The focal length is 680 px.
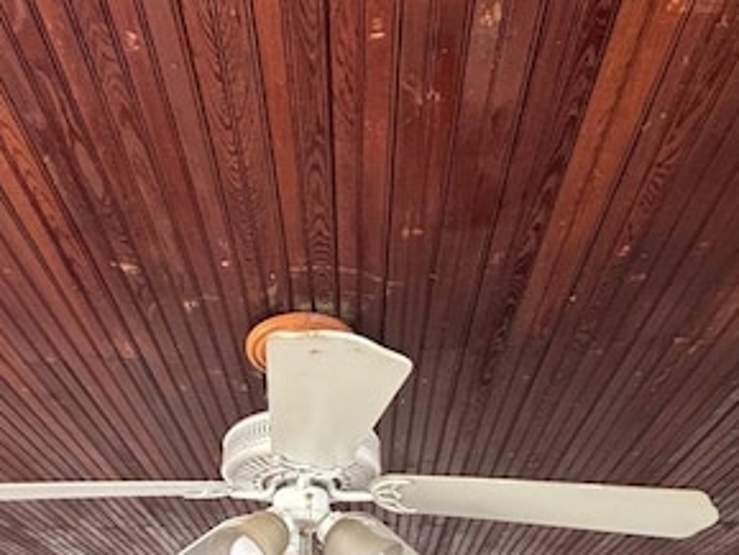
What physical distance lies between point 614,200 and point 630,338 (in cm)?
42

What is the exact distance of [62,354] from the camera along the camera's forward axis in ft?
4.72

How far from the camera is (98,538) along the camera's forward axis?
2.41 meters

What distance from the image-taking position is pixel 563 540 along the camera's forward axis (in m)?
2.52

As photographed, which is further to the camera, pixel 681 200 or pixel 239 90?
pixel 681 200

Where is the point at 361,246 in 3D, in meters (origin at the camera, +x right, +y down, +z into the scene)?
(-0.02, -0.04, 1.21)

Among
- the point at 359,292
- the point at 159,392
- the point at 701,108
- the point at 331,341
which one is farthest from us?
the point at 159,392

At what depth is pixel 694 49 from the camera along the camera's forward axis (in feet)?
3.19

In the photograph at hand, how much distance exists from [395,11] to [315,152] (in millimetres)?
229

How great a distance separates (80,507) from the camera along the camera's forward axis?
2154mm

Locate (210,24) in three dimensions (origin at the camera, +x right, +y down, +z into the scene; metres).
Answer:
(-0.20, -0.30, 0.90)

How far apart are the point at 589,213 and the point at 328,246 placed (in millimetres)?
427

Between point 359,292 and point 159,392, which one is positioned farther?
point 159,392

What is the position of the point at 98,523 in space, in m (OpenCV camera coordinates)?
(-0.99, 0.89, 2.27)

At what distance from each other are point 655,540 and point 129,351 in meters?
2.07

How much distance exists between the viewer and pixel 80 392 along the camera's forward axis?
5.14 ft

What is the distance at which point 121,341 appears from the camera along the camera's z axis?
1.41 metres

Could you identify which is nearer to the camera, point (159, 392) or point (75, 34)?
point (75, 34)

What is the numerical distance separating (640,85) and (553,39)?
15 centimetres

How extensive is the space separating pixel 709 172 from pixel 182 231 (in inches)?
32.6

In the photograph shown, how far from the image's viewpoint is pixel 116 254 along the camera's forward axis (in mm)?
1207

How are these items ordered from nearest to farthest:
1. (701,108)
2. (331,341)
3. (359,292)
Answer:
(331,341), (701,108), (359,292)

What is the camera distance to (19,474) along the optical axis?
6.18ft
